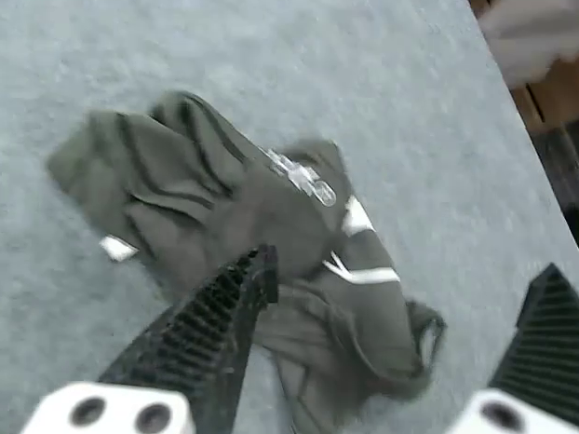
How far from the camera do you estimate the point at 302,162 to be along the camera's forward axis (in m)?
0.310

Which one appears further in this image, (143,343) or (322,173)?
(322,173)

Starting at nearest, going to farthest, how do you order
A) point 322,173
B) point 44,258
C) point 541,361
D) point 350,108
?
point 541,361 < point 44,258 < point 322,173 < point 350,108

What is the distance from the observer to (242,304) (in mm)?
109

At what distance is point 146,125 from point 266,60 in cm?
11.5

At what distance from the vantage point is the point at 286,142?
1.066 ft

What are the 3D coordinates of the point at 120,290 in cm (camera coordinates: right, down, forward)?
(-11.1, 4.8, 27.8)

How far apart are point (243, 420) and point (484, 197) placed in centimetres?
26.5

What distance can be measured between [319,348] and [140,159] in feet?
0.576

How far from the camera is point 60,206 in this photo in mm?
273

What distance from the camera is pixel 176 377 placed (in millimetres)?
85

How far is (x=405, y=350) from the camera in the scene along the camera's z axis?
0.978ft

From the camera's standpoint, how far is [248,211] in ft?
0.924

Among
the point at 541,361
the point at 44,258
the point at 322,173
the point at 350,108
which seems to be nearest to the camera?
the point at 541,361

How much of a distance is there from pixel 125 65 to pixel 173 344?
26.0cm

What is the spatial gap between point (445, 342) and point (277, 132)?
213mm

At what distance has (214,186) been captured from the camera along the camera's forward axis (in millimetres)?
284

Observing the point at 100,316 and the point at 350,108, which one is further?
the point at 350,108

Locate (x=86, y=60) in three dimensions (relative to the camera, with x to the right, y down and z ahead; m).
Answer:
(-0.140, -0.108, 0.290)

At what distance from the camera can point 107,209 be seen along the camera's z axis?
0.886 feet

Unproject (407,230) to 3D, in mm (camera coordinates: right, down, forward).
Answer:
(96, 11, 344)

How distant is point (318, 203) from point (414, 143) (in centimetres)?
11.9

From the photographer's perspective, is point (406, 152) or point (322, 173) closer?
point (322, 173)
